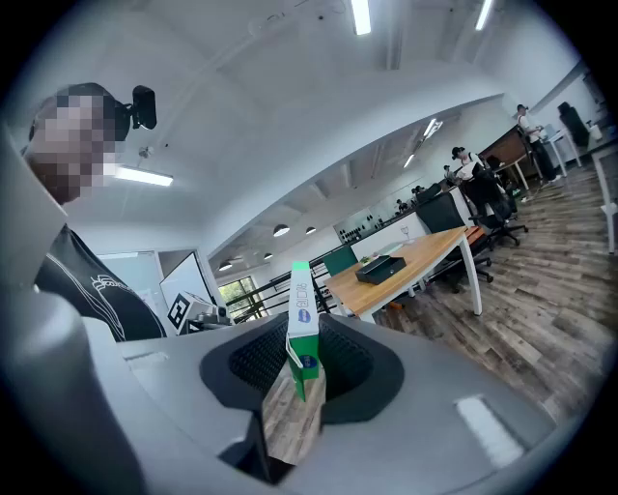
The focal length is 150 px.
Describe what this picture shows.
A wide-angle view from a gripper holding a narrow package in a large workshop or office, with a person close by on the left and desks, chairs and other people in the background.
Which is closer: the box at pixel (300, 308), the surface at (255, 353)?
the surface at (255, 353)
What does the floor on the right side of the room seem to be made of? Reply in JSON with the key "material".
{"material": "wood or wood-look planks"}
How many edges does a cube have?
Twelve edges
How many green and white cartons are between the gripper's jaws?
There is one green and white carton between the jaws.
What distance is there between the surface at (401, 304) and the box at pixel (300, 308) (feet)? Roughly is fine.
7 feet
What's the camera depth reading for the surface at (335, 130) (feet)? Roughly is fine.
6 feet
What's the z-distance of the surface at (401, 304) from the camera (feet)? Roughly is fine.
5 feet
